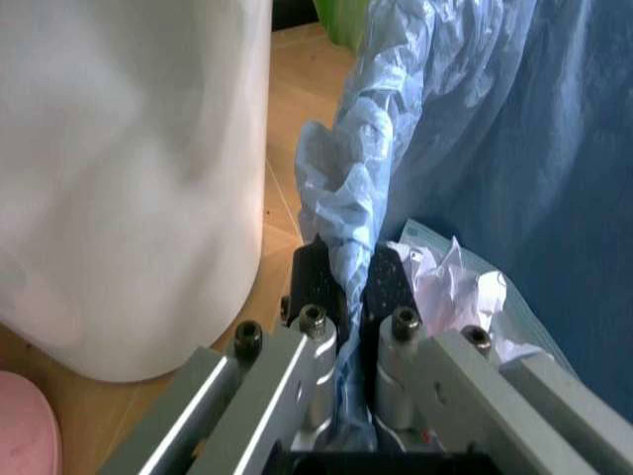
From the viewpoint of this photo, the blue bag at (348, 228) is 11.2 cm away.
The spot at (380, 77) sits 12.3 cm from the camera.
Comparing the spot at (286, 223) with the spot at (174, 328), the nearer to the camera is the spot at (174, 328).
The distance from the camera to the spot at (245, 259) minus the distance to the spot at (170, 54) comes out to 23.4 cm.
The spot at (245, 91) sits 26.1 cm from the camera.
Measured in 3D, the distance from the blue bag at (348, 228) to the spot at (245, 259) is 32.4 cm.
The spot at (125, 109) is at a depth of 18.5 cm.
